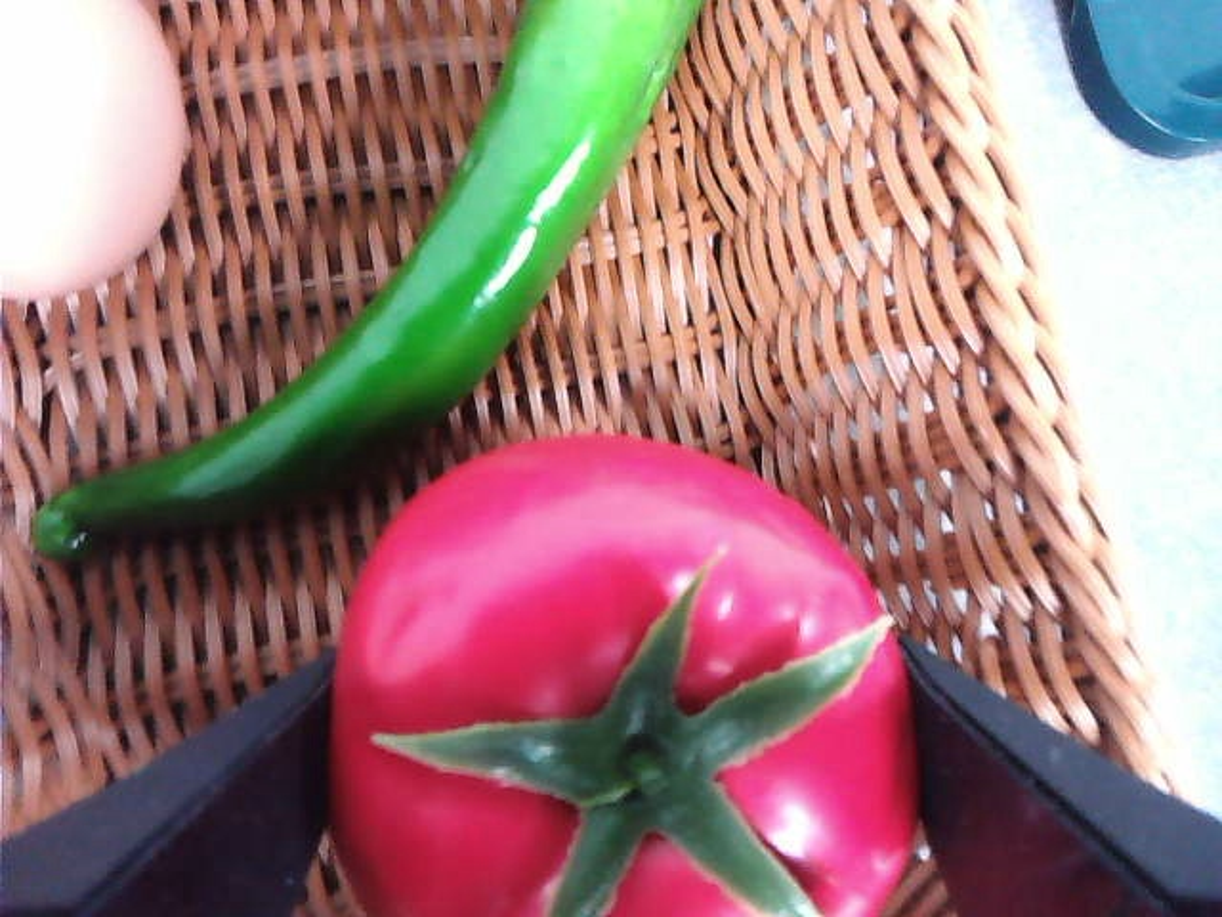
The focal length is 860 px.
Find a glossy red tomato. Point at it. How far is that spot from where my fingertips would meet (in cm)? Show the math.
Where the fingertips would meet: at (632, 667), depth ≈ 12.3 cm
Glossy red tomato: at (573, 593), depth ≈ 9.9 cm
Ahead = object depth − fingertip depth = 9.9 − 12.3 = -2.4 cm
Right of the fingertips ≈ -0.7 cm
Down from the fingertips ≈ -1.4 cm
Total distance = √(ahead² + right² + down²) = √((-2.4)² + (-0.7)² + (-1.4)²) = 2.9 cm
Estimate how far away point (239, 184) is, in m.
0.17
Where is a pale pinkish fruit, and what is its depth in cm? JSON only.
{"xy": [67, 132], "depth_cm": 13.1}
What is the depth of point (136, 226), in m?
0.14
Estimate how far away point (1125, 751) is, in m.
0.12
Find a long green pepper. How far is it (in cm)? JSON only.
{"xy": [478, 249], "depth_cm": 14.7}
